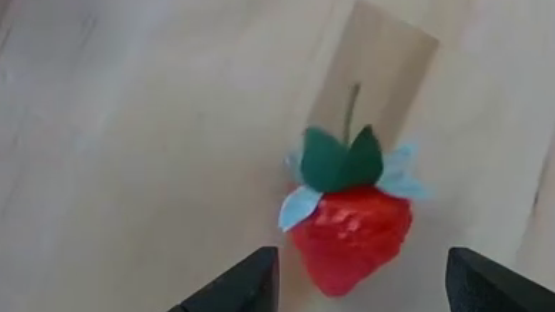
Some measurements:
whats the distance gripper tips -> the red strawberry @ x=353, y=232
1.2 cm

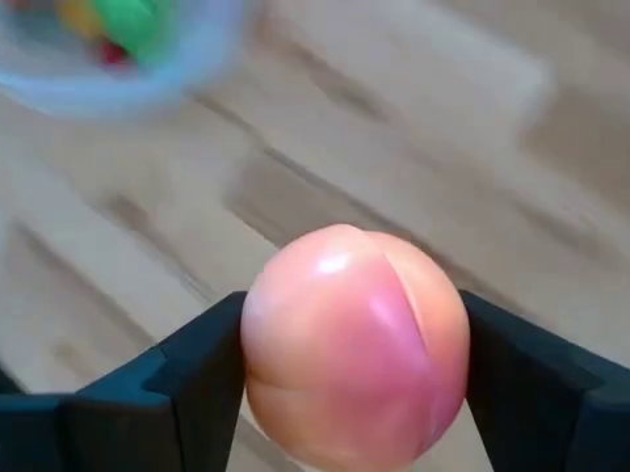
whats the distance gripper tips -> the pink peach @ x=355, y=344
3.0 cm

